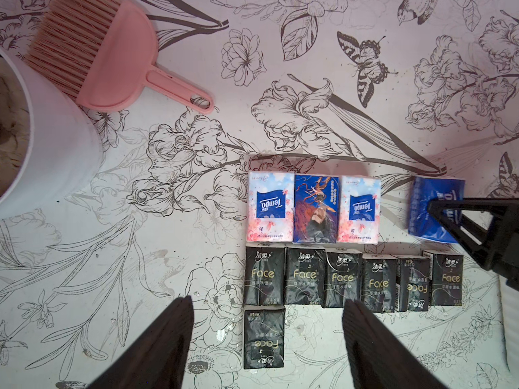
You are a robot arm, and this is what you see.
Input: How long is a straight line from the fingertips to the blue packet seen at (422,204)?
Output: 25.8 cm
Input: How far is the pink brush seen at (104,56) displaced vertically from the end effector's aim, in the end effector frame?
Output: 9.3 cm up
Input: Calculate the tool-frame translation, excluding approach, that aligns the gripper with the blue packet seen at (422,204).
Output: 18.4 cm to the right, 5.7 cm down
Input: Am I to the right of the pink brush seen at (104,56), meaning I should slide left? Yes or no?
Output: yes
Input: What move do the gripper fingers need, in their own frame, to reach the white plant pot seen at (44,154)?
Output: 15.6 cm to the left, 3.4 cm up, 8.6 cm forward
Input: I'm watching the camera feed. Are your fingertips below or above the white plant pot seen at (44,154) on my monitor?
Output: below
